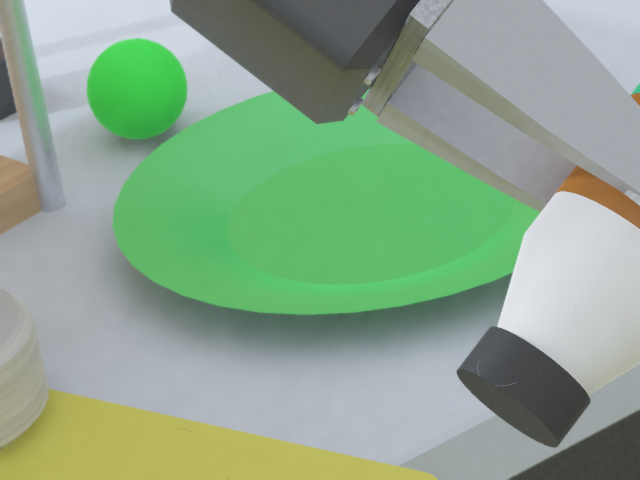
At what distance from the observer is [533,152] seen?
70.2 centimetres

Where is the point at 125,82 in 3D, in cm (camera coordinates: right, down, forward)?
(-7.5, -6.1, 108.7)

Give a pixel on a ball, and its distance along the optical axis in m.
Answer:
(137, 88), 1.087 m

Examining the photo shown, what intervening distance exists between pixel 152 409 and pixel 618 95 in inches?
12.79

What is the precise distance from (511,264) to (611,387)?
0.06m

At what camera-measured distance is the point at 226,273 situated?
3.233ft

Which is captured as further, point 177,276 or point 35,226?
point 35,226

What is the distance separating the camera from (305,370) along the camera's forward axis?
3.086 ft

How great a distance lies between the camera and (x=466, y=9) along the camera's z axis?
0.64 meters

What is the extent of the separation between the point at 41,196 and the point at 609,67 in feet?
0.76

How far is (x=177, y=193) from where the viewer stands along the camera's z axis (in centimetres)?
104.1

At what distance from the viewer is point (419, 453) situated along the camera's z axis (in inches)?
35.03

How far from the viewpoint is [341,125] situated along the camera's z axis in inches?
42.45

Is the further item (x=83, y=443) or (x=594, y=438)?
(x=594, y=438)

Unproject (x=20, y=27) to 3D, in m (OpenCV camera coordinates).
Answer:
(-0.110, -0.078, 1.033)

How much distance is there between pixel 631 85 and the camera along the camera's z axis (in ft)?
3.59
